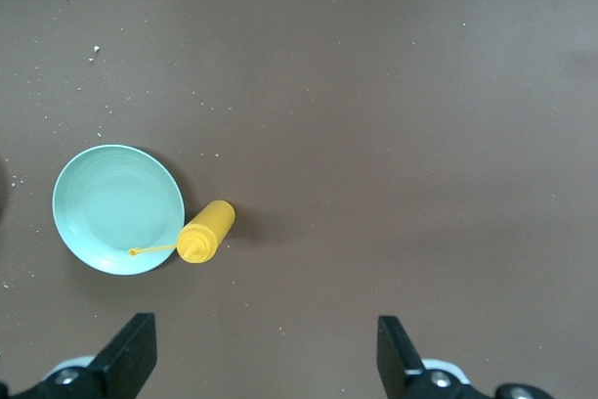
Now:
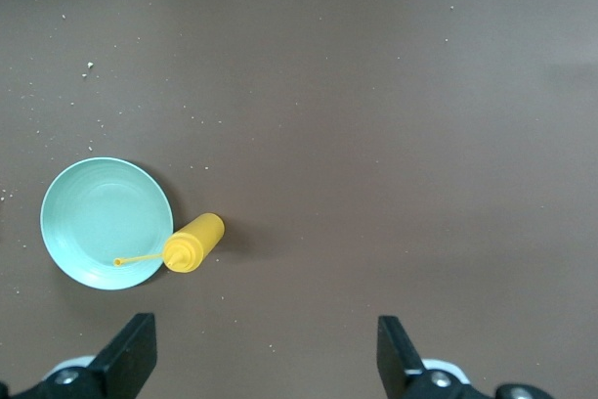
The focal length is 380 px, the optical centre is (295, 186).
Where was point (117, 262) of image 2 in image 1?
[132, 252]
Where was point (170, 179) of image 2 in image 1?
[180, 166]
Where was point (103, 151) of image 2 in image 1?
[112, 137]
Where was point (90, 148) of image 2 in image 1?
[99, 134]
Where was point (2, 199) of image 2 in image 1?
[13, 184]
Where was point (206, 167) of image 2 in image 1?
[217, 154]
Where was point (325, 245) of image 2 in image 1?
[335, 233]
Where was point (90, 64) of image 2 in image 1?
[96, 47]
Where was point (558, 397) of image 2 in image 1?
[558, 378]
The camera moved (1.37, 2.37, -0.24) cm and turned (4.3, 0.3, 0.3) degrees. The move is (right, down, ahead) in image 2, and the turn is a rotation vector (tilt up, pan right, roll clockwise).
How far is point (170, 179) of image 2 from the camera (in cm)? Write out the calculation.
Match in image 1: (180, 166)
Lens distortion: small
Corrected for the turn = (180, 166) rotated by (-4.3, -0.3, -0.3) degrees = (178, 195)
Disparity in y = 195 - 179 = 16 px
Pixels from centre = 195 - 186 = 9 px
Depth = (focal length · move down - pixels from centre · move ahead) / disparity = (380 · 2.37 - 9 · (-0.24)) / 16 = (900.6 - (-2.16)) / 16 = 902.76 / 16 = 56.4 cm
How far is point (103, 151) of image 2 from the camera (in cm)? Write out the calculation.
Match in image 1: (112, 137)
Lens distortion: small
Corrected for the turn = (112, 137) rotated by (-4.3, -0.3, -0.3) degrees = (111, 167)
Disparity in y = 167 - 151 = 16 px
Pixels from centre = 167 - 186 = -19 px
Depth = (focal length · move down - pixels from centre · move ahead) / disparity = (380 · 2.37 - (-19) · (-0.24)) / 16 = (900.6 - 4.56) / 16 = 896.04 / 16 = 56.0 cm
